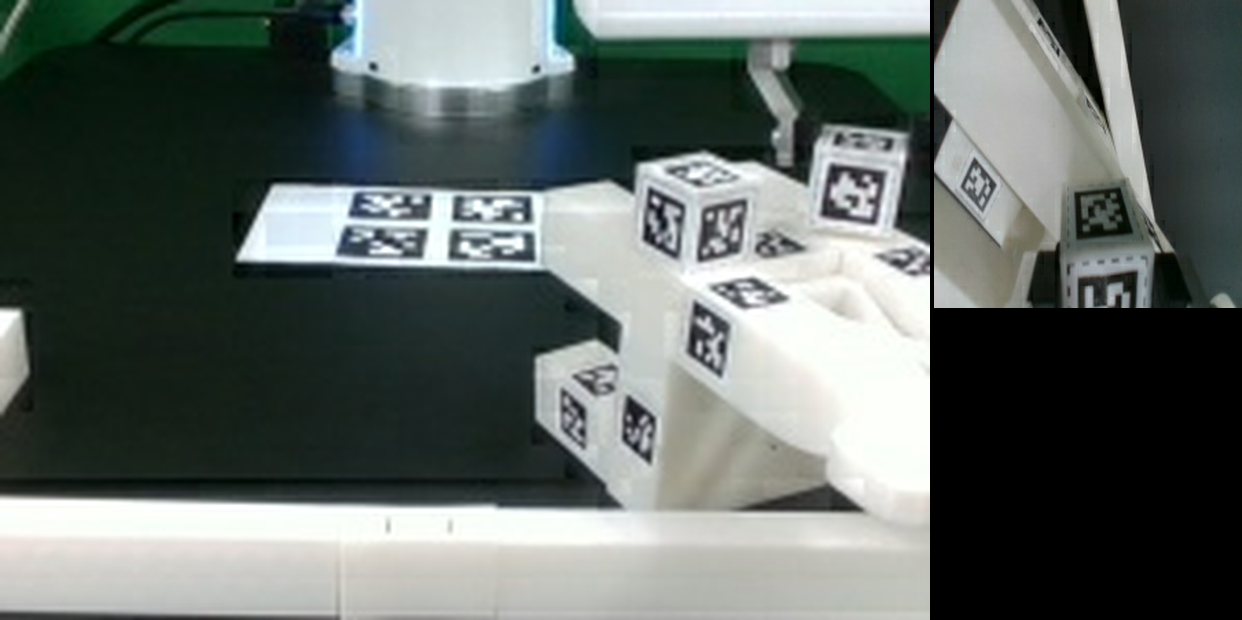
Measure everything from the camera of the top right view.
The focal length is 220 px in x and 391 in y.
Of the two, the surface at 940,30 and the surface at 1228,102, the farther is the surface at 1228,102.
The surface at 1058,29 sits 7.1in from the camera.
The surface at 1105,48 and the surface at 940,30 are 5.2in apart.
From the camera's viewpoint, the closer of the surface at 1127,46 and the surface at 1105,48 is the surface at 1105,48.
